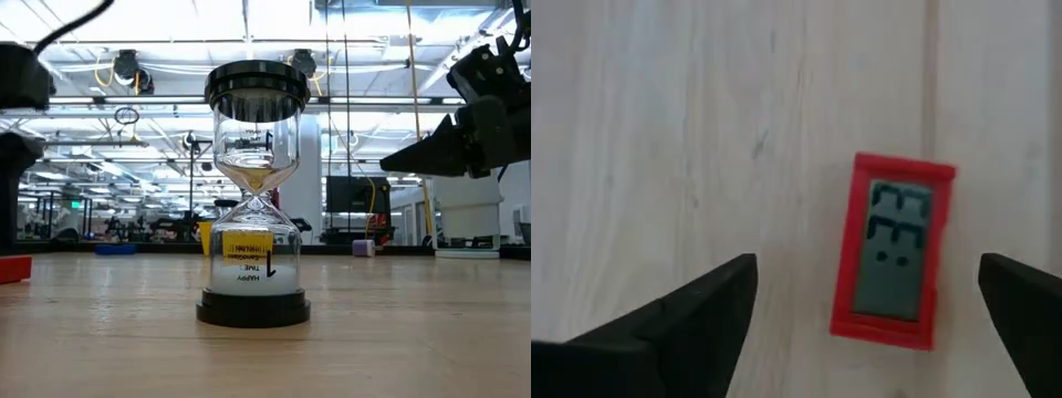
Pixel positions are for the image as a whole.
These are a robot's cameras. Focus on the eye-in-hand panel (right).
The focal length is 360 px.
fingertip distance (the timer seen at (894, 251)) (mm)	13
